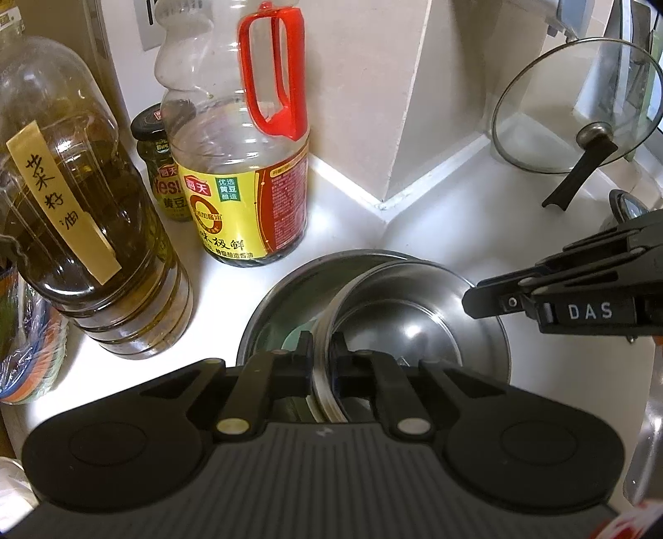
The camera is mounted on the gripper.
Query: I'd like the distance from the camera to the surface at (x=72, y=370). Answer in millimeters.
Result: Approximately 219 millimeters.
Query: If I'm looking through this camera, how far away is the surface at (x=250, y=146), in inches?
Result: Approximately 7.9 inches.
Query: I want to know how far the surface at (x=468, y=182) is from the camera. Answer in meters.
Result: Approximately 0.405 meters.
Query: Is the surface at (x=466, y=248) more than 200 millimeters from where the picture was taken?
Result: Yep.
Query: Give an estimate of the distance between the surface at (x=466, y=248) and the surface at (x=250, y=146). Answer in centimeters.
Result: Approximately 26.7 centimeters.
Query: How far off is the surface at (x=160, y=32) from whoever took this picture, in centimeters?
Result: Approximately 21.6 centimeters.
